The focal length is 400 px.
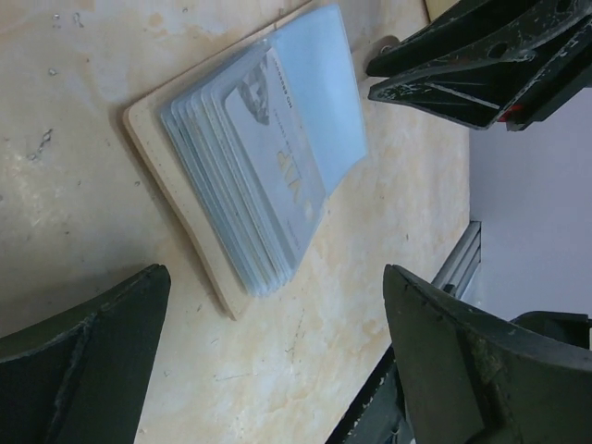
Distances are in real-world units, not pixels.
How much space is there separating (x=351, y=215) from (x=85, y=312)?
0.22 metres

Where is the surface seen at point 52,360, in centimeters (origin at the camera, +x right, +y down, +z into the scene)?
(-4.5, 2.6, 7.1)

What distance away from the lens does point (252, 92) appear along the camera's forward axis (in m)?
0.16

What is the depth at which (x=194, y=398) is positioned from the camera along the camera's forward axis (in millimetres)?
171

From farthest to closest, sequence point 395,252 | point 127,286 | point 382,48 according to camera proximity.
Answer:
point 395,252 > point 382,48 > point 127,286

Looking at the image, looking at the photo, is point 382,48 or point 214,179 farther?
point 382,48

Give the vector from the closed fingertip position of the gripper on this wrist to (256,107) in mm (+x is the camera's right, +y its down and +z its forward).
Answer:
(-7, -66, 13)

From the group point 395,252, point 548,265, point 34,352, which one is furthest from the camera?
point 548,265

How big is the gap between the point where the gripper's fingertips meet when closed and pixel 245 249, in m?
0.03

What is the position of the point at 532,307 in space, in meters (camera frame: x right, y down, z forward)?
(0.404, 0.147, 0.704)

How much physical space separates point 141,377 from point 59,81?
93mm

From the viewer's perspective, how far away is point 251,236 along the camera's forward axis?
0.17 m

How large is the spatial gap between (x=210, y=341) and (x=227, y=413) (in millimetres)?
41

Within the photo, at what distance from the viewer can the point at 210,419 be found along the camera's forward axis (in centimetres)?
18.0

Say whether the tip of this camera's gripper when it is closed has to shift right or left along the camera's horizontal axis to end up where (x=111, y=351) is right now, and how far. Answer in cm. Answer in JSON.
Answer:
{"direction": "left", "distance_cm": 3.7}

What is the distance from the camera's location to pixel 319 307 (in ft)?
0.85

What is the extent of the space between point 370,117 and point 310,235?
0.457 ft

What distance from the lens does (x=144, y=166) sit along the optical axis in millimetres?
143

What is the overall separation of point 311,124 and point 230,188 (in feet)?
0.26

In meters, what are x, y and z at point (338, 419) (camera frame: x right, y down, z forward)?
(0.030, 0.144, 0.292)

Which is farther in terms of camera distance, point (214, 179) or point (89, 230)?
point (214, 179)

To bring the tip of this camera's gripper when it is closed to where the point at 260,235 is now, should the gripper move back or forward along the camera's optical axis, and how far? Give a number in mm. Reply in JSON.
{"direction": "forward", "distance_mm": 23}

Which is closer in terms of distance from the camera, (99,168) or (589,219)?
(99,168)

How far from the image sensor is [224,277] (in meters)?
0.18

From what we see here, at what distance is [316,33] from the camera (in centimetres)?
21.3

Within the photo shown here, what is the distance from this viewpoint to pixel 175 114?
138 millimetres
